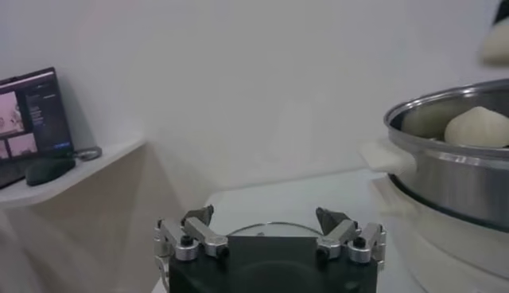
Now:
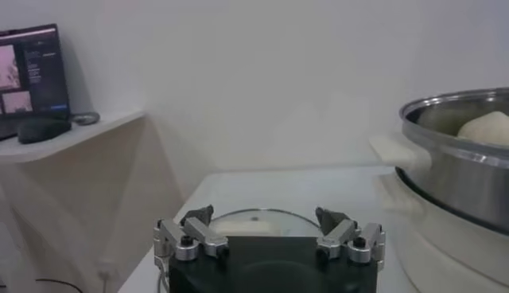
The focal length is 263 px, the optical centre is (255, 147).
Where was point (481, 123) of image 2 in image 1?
[464, 119]
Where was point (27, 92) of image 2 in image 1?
[31, 134]
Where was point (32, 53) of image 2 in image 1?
[33, 97]
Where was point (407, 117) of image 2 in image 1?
[391, 123]
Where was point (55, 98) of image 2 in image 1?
[58, 137]
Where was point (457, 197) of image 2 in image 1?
[444, 197]
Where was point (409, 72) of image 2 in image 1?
[395, 74]
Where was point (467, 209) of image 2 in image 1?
[455, 207]
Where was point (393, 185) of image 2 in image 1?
[386, 188]
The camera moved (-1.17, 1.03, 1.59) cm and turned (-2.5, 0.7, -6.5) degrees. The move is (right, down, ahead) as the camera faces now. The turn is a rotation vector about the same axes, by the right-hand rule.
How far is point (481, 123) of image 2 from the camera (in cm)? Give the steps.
Match in image 1: (464, 119)
Lens distortion: small
Without the rotation = (464, 119) rotated by (2.5, -0.7, 6.5) degrees = (462, 131)
Shift in x = 462 − 481 = -19 px
Pixels from centre = 462 − 255 = 207 px
Depth = (focal length × move right − pixels from centre × move ahead) ÷ shift = (263 × (-1.17) − 207 × 1.59) ÷ (-19) = (-307.71 − 329.13) ÷ (-19) = -636.84 ÷ (-19) = 33.5 cm
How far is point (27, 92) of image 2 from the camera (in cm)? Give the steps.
Match in image 1: (31, 134)
Lens distortion: small
Without the rotation = (31, 134) rotated by (2.5, -0.7, 6.5) degrees = (28, 96)
Shift in y = 96 − 92 = 4 px, too small to triangulate
Depth by eye ≈ 78.4 cm
